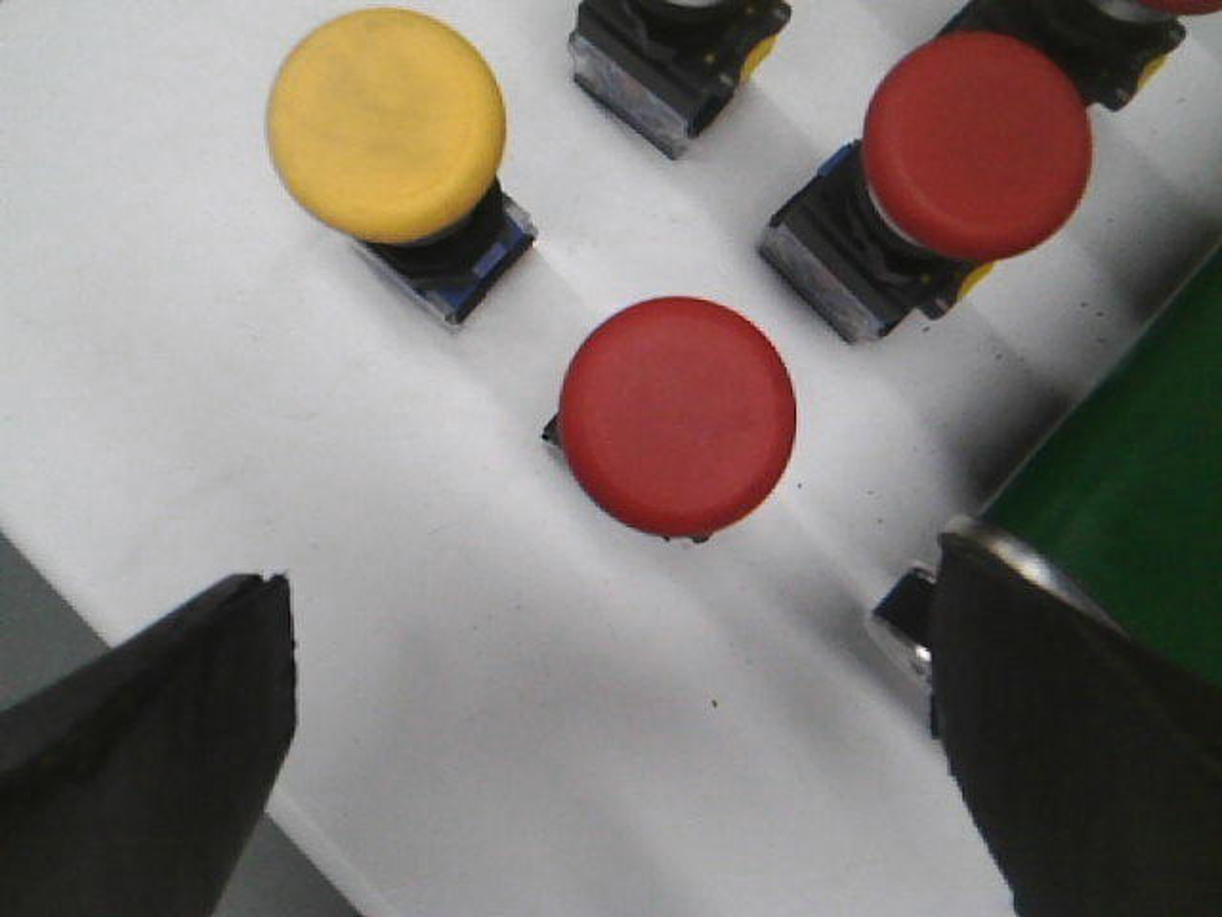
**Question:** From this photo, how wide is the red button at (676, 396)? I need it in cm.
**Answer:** About 3.8 cm

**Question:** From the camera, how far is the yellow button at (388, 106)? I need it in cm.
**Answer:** About 15.1 cm

